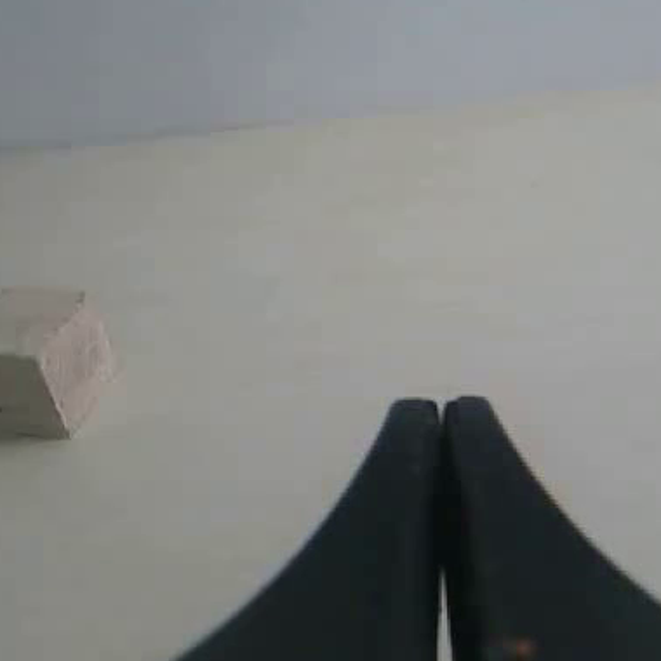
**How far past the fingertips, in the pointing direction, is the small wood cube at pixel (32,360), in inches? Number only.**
9.5

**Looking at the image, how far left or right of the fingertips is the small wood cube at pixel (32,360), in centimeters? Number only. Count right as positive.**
-17.6

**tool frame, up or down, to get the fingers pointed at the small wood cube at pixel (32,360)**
down

